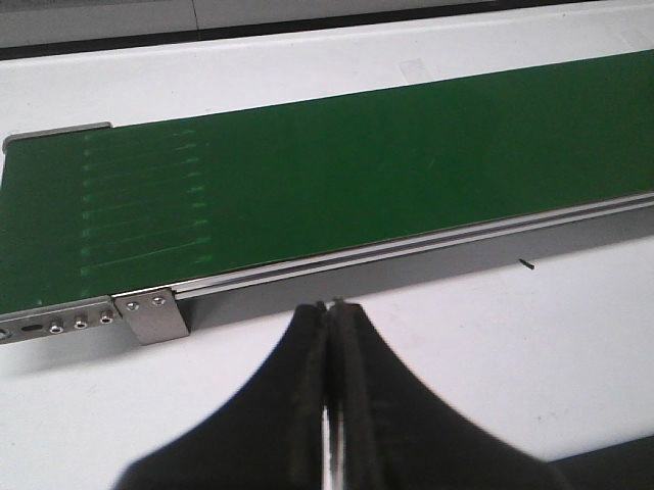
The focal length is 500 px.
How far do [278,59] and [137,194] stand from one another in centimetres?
27.1

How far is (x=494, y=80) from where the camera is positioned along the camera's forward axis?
1.438ft

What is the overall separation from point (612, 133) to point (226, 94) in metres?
0.358

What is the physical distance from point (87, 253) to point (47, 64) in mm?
319

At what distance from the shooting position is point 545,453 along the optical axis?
327 millimetres

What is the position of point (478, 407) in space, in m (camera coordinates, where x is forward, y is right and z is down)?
(0.343, 0.102, 0.126)

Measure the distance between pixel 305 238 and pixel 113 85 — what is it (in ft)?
1.042

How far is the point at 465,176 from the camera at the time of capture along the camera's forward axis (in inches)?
14.63

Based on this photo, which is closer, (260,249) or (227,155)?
(260,249)

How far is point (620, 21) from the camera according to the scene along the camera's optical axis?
622 millimetres

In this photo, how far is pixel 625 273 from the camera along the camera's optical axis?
16.11 inches

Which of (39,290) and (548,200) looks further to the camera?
(548,200)

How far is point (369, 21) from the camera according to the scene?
1.986 ft

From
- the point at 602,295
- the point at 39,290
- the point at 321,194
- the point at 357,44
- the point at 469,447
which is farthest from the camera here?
the point at 357,44

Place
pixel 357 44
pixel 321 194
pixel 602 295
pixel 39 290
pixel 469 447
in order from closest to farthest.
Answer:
pixel 469 447 < pixel 39 290 < pixel 321 194 < pixel 602 295 < pixel 357 44

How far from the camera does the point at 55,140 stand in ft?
1.252

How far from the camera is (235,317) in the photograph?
37.6cm

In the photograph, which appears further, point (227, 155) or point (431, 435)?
point (227, 155)

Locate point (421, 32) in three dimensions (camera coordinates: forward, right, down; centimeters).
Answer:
(59.7, 11.1, -22.5)

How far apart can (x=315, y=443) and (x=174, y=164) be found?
0.329 metres

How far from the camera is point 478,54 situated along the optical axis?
57.3 cm

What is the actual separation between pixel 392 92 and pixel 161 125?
19.1 cm

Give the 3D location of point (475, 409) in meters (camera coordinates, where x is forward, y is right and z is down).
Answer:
(0.342, 0.100, 0.127)
